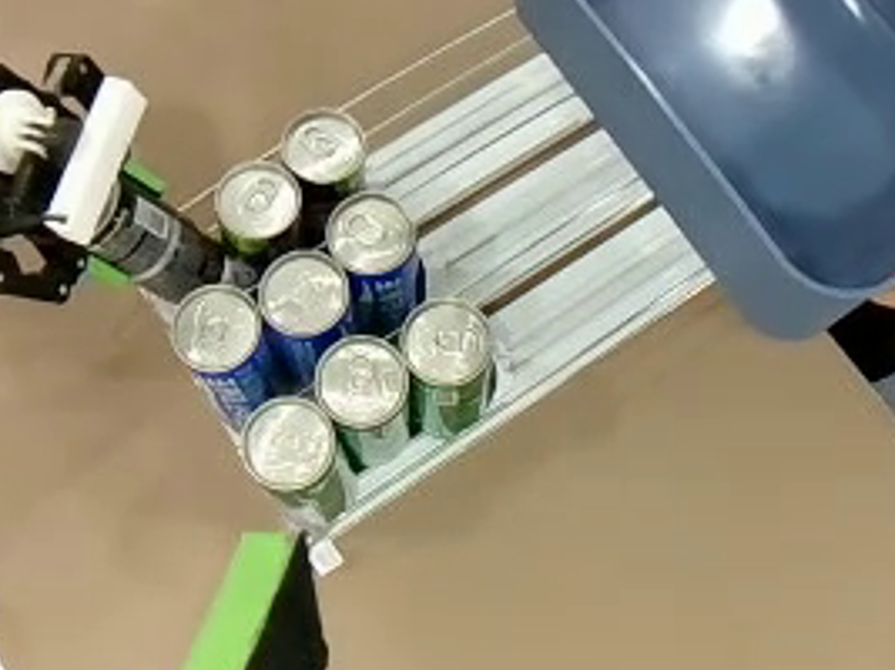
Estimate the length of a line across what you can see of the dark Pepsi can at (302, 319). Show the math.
Physical size ~ 4.8 cm
Edge pixels: (263, 319), (346, 319)
Size in pixels = 346 - 263 = 83 px
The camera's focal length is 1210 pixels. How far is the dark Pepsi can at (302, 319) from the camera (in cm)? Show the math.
Distance from the camera = focal length * physical size / size in pixels = 1210 * 4.8 / 83 = 70.0 cm
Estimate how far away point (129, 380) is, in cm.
76.9
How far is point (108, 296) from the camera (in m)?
0.790
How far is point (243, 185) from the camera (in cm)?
70.0
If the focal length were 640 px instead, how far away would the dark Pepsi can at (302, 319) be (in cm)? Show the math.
Distance from the camera = focal length * physical size / size in pixels = 640 * 4.8 / 83 = 37.0 cm
